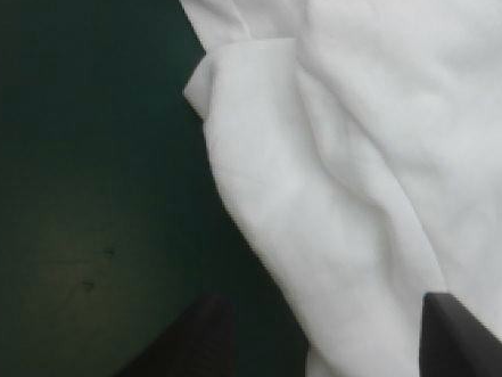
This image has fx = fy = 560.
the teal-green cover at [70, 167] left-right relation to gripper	left
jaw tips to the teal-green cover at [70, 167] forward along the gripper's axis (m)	0.101
